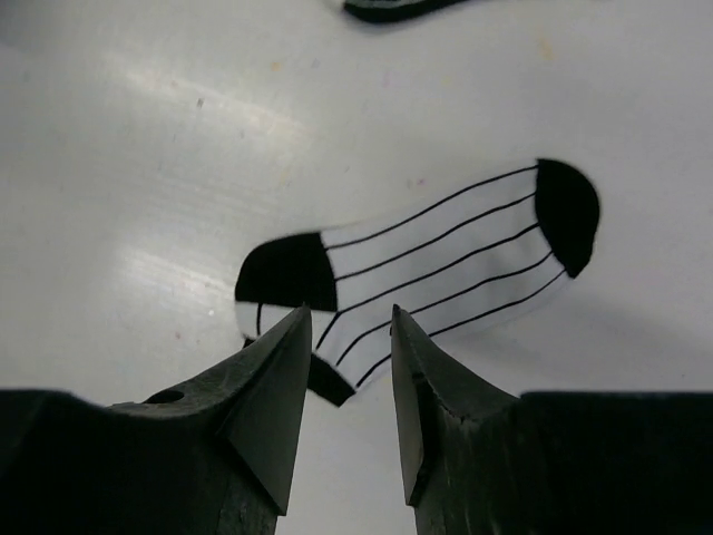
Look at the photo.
Which way should I jog the tool to line it up with the sock at (476, 256), left or right?
[A] right [B] left
[A]
Teleop check — nudging the hand 10 cm forward, would it still be short of the sock at (476, 256)?
[A] Yes [B] No
[B]
